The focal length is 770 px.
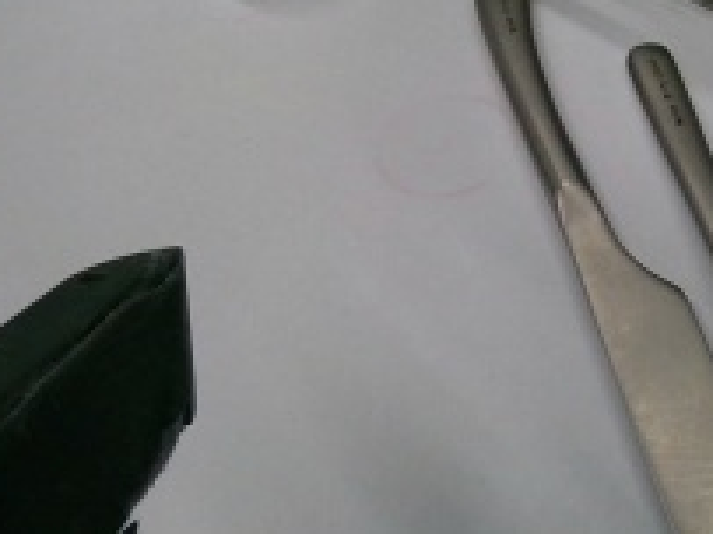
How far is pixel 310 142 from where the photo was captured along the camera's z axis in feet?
0.729

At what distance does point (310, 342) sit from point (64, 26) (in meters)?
0.186

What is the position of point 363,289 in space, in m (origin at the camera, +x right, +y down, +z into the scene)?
(0.002, 0.005, 0.185)

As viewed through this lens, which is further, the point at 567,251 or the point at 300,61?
the point at 300,61

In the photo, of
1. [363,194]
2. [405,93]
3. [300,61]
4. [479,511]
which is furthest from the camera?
[300,61]

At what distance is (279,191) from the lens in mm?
213

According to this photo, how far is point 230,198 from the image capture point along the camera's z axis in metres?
0.216

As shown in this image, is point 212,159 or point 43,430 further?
point 212,159

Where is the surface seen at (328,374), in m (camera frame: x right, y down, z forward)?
(-0.006, 0.023, 0.173)

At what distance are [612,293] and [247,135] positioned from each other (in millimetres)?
119

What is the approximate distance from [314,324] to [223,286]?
0.095ft

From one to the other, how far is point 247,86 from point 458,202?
9.0cm

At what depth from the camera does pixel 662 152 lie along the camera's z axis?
0.186 metres

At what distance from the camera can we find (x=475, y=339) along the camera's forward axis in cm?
16.8

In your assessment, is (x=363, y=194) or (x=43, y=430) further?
(x=363, y=194)

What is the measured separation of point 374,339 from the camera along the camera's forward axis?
17.5 cm

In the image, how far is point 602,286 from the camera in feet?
0.547

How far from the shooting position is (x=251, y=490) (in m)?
0.161

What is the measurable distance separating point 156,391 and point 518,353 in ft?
0.328

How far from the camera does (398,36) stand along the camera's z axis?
0.243 meters

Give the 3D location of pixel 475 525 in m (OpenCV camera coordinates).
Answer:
(0.023, 0.048, 0.144)

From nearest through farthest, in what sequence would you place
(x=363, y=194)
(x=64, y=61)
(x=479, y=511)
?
(x=479, y=511) < (x=363, y=194) < (x=64, y=61)

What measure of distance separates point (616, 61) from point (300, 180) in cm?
9.7
